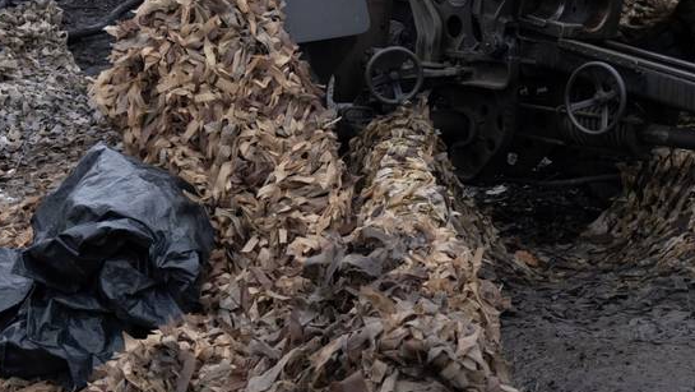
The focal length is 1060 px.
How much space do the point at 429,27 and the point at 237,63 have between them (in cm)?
131

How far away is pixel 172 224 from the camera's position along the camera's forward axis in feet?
13.8

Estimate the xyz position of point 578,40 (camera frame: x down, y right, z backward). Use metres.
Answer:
(-0.79, 1.17, -5.35)

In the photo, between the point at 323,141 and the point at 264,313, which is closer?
the point at 264,313

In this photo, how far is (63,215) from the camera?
4.20 m

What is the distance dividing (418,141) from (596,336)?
1412 millimetres

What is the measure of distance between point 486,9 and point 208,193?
6.41ft

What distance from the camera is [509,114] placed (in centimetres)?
574

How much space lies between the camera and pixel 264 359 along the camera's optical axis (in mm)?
2796

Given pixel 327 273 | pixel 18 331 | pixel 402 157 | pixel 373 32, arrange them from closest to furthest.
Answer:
1. pixel 327 273
2. pixel 18 331
3. pixel 402 157
4. pixel 373 32

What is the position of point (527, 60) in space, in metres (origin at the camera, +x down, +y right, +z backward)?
(-0.71, 0.94, -5.55)

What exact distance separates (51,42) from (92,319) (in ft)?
17.5

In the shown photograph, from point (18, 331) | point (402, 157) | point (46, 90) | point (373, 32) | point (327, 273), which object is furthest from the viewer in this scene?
point (46, 90)

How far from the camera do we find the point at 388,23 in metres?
5.90

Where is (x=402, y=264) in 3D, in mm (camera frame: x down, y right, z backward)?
(196, 156, -3041)

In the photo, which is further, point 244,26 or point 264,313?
point 244,26

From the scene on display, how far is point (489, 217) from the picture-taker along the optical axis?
19.5ft

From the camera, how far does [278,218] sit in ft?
13.8

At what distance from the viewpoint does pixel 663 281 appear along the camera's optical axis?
185 inches

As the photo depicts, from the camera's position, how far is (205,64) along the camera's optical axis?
4.83 m

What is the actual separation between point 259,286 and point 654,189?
104 inches

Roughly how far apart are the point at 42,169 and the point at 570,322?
147 inches

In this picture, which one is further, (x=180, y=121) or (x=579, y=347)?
(x=180, y=121)
